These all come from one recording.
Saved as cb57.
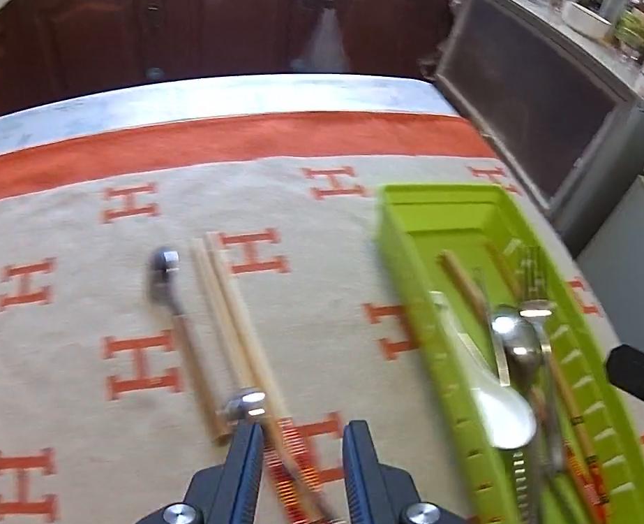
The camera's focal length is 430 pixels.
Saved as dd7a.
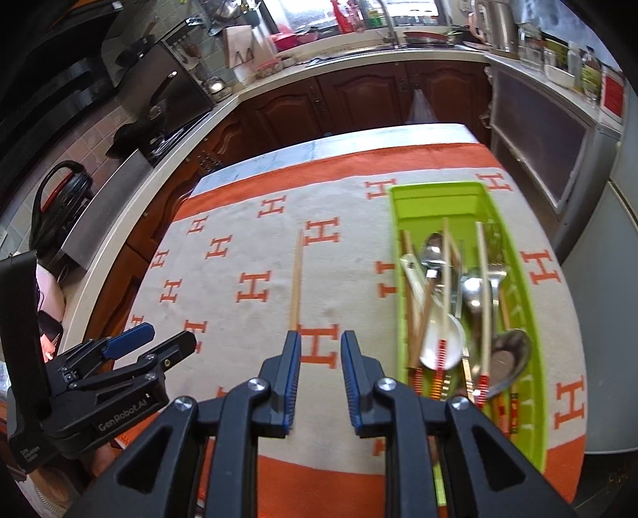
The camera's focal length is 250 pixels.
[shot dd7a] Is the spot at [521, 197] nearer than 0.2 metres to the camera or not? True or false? False.
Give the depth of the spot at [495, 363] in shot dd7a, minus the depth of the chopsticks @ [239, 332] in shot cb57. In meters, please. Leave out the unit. -0.115
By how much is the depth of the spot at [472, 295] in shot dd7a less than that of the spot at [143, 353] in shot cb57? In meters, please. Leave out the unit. 0.056
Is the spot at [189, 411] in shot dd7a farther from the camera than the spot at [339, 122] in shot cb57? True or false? False.
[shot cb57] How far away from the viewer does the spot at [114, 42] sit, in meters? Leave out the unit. 0.853
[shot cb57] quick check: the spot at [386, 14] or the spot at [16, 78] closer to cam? spot at [16, 78]
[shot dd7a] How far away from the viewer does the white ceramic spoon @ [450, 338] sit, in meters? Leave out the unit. 0.171
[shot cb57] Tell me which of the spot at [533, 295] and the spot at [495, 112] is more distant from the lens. spot at [495, 112]
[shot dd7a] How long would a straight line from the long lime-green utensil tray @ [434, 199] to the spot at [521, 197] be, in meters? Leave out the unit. 0.152
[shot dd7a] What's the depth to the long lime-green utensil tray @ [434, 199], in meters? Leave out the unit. 0.254
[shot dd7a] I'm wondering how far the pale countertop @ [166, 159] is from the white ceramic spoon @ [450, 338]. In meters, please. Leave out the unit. 0.767
